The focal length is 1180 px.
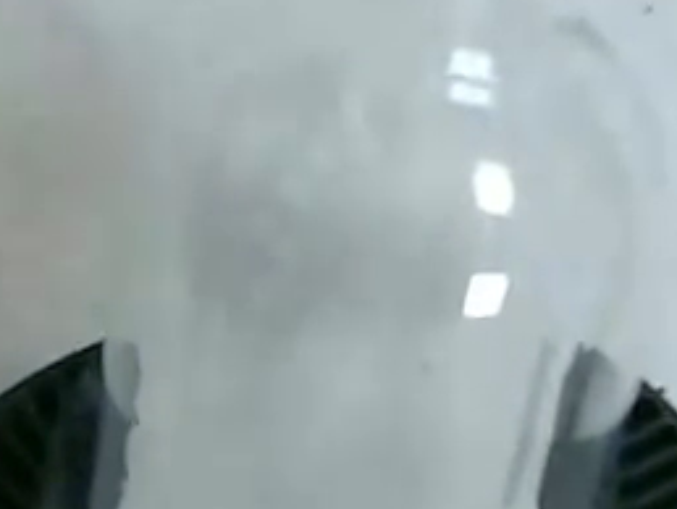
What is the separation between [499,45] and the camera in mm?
131

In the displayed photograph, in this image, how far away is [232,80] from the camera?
13.3 cm

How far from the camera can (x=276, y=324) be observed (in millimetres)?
131

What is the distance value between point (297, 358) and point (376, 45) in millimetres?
36

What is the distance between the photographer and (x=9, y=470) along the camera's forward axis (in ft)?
0.37

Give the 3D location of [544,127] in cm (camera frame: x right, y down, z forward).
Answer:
(2.3, -1.4, 13.4)

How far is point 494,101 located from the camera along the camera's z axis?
0.13 meters

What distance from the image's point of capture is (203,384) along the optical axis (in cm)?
13.2

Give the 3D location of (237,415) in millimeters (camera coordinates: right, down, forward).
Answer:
(-11, 18, 133)

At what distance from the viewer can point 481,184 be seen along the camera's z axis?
132 millimetres

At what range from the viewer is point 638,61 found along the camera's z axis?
0.470 feet

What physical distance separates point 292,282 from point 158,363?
0.02m

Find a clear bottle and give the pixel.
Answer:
[423,153]

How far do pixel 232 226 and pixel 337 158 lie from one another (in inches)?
0.54
